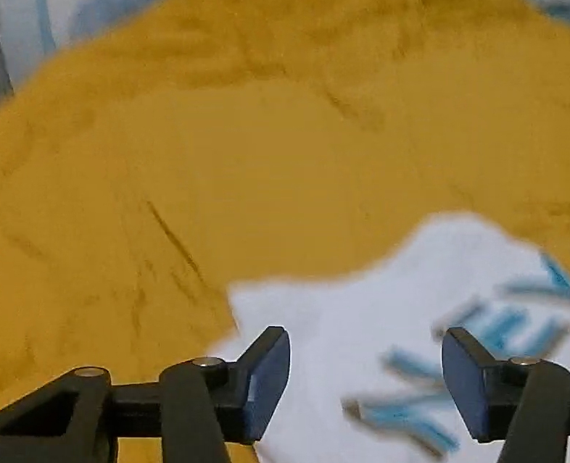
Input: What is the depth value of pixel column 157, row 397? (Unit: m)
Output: approx. 0.095 m
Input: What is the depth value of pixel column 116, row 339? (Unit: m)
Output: approx. 0.423 m
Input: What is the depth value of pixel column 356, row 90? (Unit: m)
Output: approx. 0.861 m
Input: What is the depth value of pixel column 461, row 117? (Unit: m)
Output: approx. 0.699 m
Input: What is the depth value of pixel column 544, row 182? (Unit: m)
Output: approx. 0.515 m
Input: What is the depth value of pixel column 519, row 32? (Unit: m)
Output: approx. 1.101 m
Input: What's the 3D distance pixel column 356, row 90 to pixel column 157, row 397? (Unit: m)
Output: approx. 0.822 m
